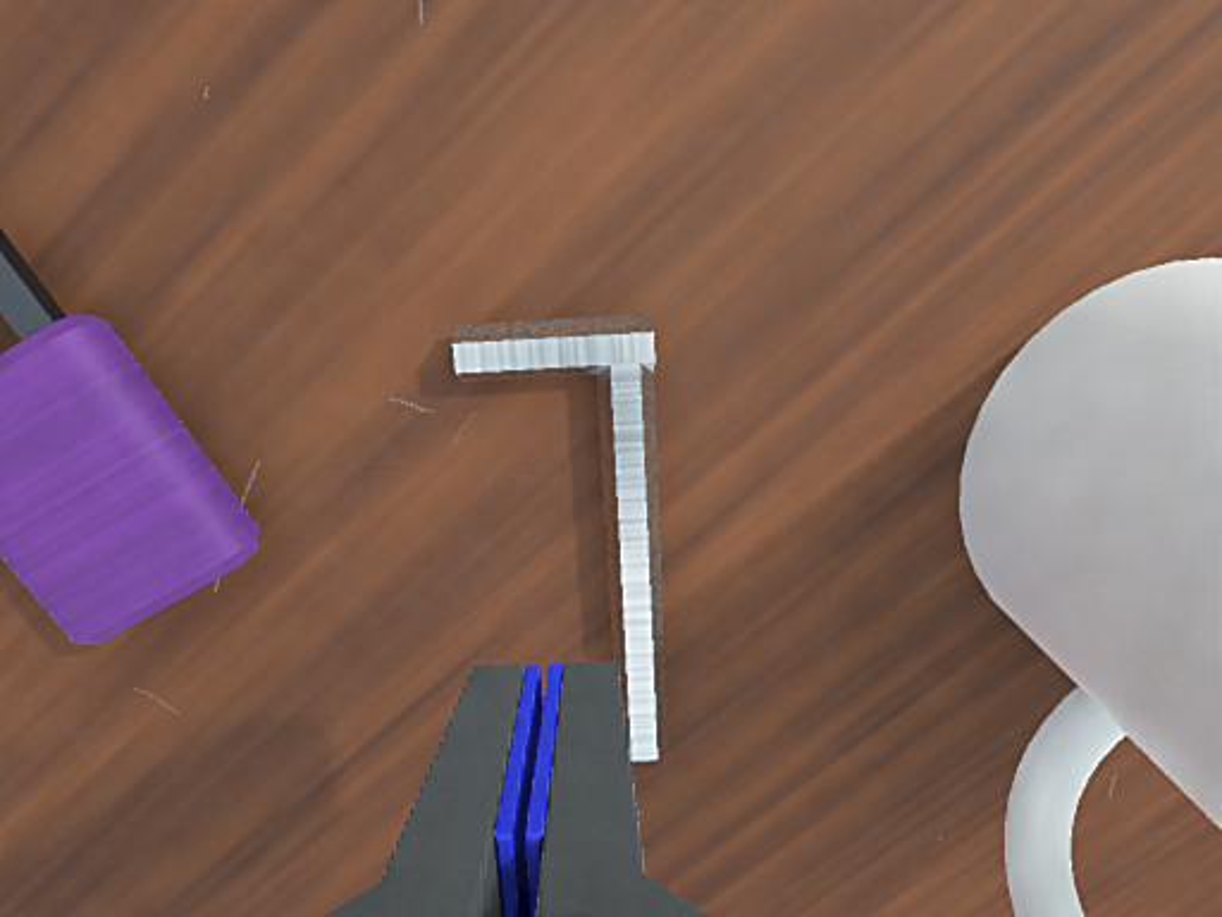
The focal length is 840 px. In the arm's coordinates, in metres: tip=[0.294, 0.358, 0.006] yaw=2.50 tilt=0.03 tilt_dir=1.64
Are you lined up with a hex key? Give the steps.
Hex key: at (621, 474)
Where the gripper would land: (566, 556)
Error right in the picture ≈ 0.011 m
Error up in the picture ≈ 0.018 m
Picture right, in the arm's axes = (cos(yaw), sin(yaw)) = (cos(2.50), sin(2.50)) = (-0.801, 0.598)
Picture up, in the arm's axes = (-sin(yaw), cos(yaw)) = (-0.598, -0.801)
Move = error right * picture right + error up * picture up = 0.011 * (-0.801, 0.598) + 0.018 * (-0.598, -0.801) = (-0.020, -0.008) m
Goal = tip + move = (0.294, 0.358) + (-0.020, -0.008) = (0.274, 0.350) m
Distance to move = sqrt((-0.020)^2 + (-0.008)^2) = 0.022 m
Lined up (within 0.02 m)? 0.022 >= 0.02, so no
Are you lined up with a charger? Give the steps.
Charger: at (101, 474)
Where the gripper would land: (566, 556)
Error right in the picture ≈ -0.073 m
Error up in the picture ≈ 0.024 m
Picture right, in the arm's axes = (cos(yaw), sin(yaw)) = (cos(2.50), sin(2.50)) = (-0.801, 0.598)
Picture up, in the arm's axes = (-sin(yaw), cos(yaw)) = (-0.598, -0.801)
Move = error right * picture right + error up * picture up = -0.073 * (-0.801, 0.598) + 0.024 * (-0.598, -0.801) = (0.044, -0.063) m
Goal = tip + move = (0.294, 0.358) + (0.044, -0.063) = (0.338, 0.295) m
Distance to move = sqrt(0.044^2 + (-0.063)^2) = 0.077 m
Lined up (within 0.02 m)? 0.077 >= 0.02, so no
